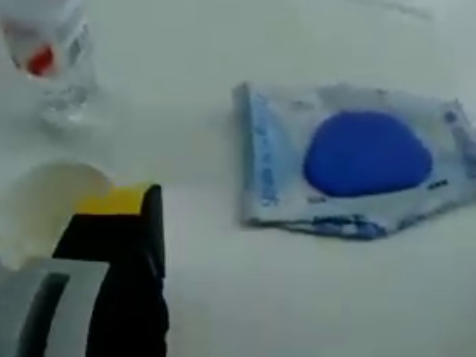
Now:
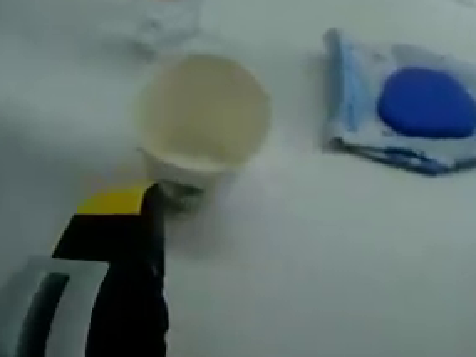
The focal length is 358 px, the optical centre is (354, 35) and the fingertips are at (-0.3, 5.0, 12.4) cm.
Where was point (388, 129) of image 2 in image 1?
[316, 194]
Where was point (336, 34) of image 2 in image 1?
[246, 89]
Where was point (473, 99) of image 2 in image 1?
[422, 142]
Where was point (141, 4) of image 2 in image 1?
[30, 82]
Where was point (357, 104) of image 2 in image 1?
[278, 167]
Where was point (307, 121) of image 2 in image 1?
[223, 191]
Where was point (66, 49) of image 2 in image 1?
out of view
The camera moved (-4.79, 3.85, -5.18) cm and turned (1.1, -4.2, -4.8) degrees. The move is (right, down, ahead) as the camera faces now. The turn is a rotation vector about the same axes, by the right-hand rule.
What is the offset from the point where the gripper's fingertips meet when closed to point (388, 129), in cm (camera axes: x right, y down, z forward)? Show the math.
Same point in image 1: (316, 194)
Lens distortion: too large to triangulate
Depth by eye ~ 29.2 cm
Right of the camera ~ 2.8 cm
Down from the camera ~ 7.9 cm
From the fingertips = (right, down, depth) - fingertips = (2.8, 7.9, 29.2) - (-0.3, 5.0, 12.4) = (3.1, 2.9, 16.8) cm
Is that point where the fingertips would close? no
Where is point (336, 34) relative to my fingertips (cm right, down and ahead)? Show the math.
Same point in image 1: (246, 89)
Lens distortion: small
Without the rotation = (246, 89) rotated by (-1.1, 4.2, 4.8) degrees = (269, 87)
Shift in x = 269 - 336 = -67 px
Pixels from centre = 269 - 354 = -85 px
Depth = (focal length * move right - pixels from centre * move ahead) / shift = (358 * (-4.79) - (-85) * (-5.18)) / (-67) = (-1714.82 - 440.3) / (-67) = -2155.12 / (-67) = 32.2 cm
Right of the camera = (x - centre x) * depth / focal length = (336 - 354) * 32.2 / 358 = -1.6 cm
Down from the camera = (y - centre y) * depth / focal length = (34 - 35) * 32.2 / 358 = -0.1 cm
From the fingertips = (right, down, depth) - fingertips = (-1.6, -0.1, 32.2) - (-0.3, 5.0, 12.4) = (-1.3, -5.1, 19.8) cm
Is that point where the fingertips would close? no
